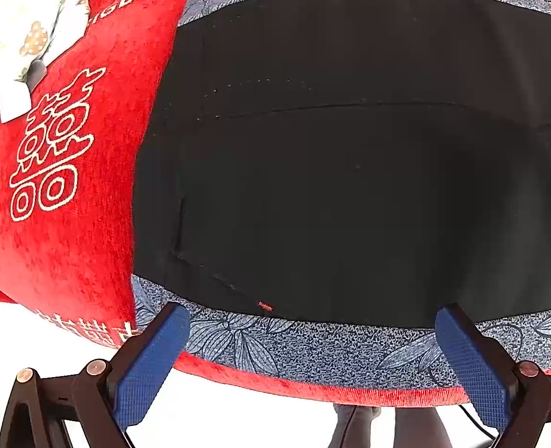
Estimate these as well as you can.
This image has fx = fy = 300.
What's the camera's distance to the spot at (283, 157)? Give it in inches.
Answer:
7.6 in.
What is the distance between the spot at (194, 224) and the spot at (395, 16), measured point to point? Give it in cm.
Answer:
23.4 cm.
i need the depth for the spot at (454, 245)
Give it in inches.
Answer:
6.2 in.
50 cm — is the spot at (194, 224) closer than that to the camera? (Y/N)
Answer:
Y.
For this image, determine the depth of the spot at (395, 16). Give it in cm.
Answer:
18.5 cm.
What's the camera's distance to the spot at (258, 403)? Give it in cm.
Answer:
73.4 cm.
